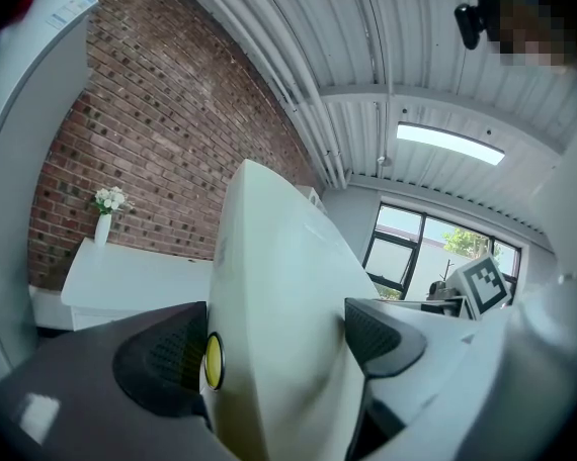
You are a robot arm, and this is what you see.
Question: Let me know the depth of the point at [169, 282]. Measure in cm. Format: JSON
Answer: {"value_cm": 62.2}

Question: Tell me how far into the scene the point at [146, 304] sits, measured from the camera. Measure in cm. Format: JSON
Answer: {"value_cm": 38.9}

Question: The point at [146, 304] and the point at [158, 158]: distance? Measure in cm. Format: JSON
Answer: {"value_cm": 84.6}

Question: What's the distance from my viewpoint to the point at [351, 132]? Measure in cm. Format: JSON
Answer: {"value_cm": 190.4}

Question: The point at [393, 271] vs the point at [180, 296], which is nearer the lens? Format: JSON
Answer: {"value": "point at [180, 296]"}

